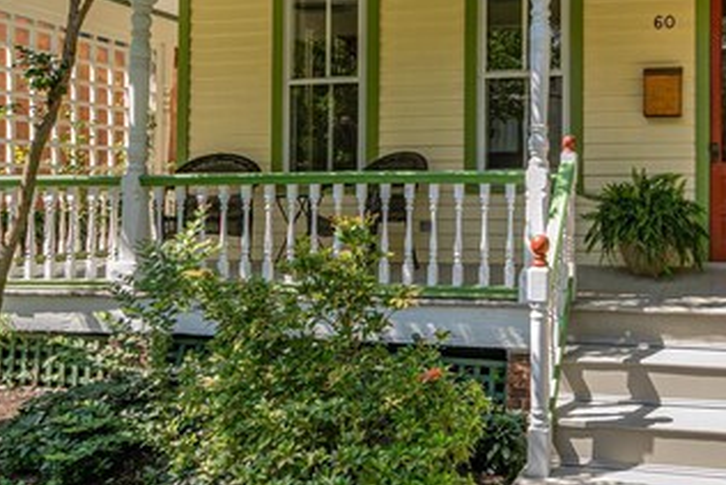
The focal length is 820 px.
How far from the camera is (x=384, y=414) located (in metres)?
3.65

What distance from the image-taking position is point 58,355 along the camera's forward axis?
19.2 ft

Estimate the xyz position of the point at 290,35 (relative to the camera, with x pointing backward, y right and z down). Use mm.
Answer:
(-7228, -639, -1848)

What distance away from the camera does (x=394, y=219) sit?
21.5 ft

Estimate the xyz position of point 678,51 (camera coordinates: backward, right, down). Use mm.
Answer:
(-6071, 2458, -1478)

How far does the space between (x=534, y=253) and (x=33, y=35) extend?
7034 mm

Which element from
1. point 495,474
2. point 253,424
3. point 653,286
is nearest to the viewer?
point 253,424

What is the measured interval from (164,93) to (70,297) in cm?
549

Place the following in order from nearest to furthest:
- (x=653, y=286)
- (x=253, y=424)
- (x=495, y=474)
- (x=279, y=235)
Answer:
(x=253, y=424) < (x=495, y=474) < (x=653, y=286) < (x=279, y=235)

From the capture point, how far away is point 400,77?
22.6 feet

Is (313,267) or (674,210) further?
(674,210)

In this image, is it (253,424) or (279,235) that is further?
(279,235)

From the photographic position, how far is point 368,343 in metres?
3.96

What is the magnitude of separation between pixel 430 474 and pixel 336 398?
513mm

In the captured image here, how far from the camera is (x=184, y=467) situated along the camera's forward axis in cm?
381

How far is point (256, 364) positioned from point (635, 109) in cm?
390

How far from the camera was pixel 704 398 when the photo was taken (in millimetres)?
4058

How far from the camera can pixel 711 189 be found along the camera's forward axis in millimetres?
6074

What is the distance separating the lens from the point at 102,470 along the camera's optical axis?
14.6ft

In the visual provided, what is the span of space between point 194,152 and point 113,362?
2.59 m

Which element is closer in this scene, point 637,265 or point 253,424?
point 253,424

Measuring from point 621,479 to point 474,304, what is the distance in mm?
1505

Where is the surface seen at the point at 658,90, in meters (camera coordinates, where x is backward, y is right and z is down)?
(-6.08, 2.28, -1.17)
